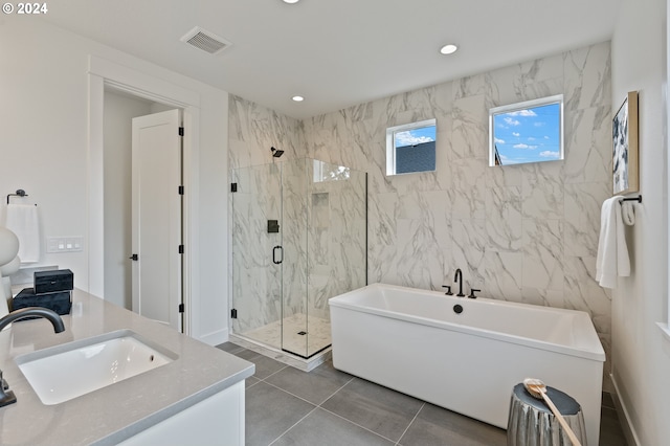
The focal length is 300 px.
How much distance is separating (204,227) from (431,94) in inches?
113

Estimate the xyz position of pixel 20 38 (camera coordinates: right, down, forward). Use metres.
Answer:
(-2.20, -1.29, 2.12)

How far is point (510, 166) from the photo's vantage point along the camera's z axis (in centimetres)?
284

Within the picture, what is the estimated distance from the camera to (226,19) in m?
2.20

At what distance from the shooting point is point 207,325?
3355 mm

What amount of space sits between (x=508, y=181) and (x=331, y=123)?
2322 millimetres

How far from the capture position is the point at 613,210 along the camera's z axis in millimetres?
1859

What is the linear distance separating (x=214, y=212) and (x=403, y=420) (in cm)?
271

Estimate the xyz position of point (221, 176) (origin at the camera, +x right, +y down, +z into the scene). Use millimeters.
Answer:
(-1303, -535, 3475)

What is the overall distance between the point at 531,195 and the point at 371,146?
1814 mm

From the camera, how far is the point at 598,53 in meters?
2.49

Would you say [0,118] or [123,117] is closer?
[0,118]

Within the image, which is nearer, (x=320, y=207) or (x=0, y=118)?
(x=0, y=118)

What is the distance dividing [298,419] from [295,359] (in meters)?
0.85

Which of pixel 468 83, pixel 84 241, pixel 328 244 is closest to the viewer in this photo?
pixel 84 241

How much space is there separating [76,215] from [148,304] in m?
1.35

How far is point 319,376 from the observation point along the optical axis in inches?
108

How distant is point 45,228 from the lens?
2234mm

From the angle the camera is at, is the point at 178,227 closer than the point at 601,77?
No

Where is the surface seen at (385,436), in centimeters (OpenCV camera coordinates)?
(33, 139, 197)

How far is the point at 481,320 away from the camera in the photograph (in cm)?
279

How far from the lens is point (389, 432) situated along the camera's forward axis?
2004mm

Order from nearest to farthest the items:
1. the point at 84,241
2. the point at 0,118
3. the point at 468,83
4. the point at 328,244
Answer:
the point at 0,118, the point at 84,241, the point at 468,83, the point at 328,244
